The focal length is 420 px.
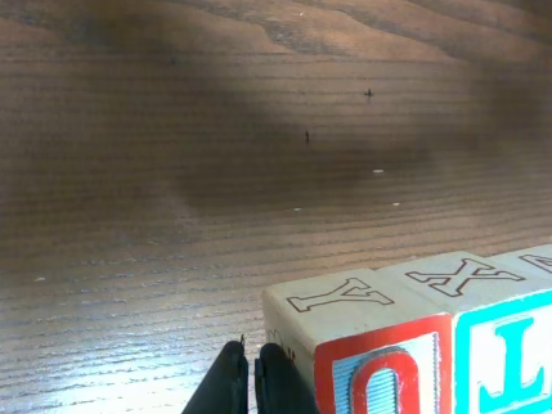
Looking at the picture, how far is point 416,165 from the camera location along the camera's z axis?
0.662 feet

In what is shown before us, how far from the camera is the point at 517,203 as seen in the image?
0.226 m

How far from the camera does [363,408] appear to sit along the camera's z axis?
7.7 cm

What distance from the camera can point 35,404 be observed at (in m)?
0.136

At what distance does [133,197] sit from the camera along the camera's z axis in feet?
0.498

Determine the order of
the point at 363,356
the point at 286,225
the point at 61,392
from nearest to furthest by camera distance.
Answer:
the point at 363,356 < the point at 61,392 < the point at 286,225

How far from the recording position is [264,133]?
17.3 centimetres

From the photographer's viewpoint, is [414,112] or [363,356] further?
[414,112]

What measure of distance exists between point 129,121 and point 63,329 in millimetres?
78

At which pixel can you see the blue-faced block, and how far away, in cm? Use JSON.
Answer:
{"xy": [508, 358], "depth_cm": 8.8}

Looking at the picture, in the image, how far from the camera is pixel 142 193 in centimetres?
15.3

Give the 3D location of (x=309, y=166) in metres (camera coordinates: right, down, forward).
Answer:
(0.014, -0.017, 0.180)

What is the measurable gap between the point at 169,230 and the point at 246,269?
0.113 feet

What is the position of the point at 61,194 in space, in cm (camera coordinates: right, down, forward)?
(-7.6, -0.4, 14.2)

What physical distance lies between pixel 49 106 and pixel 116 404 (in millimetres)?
109

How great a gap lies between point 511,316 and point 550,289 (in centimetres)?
1.1

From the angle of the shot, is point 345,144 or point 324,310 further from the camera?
point 345,144

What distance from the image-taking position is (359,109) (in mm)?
191
